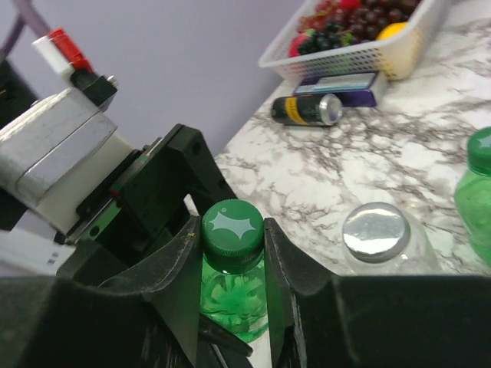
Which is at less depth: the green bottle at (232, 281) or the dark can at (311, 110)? green bottle
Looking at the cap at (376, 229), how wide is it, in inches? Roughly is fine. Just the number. 2
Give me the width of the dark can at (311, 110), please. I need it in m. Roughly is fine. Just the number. 0.06
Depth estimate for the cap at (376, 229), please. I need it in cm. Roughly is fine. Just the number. 25
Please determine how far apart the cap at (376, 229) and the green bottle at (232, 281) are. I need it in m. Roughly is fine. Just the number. 0.15
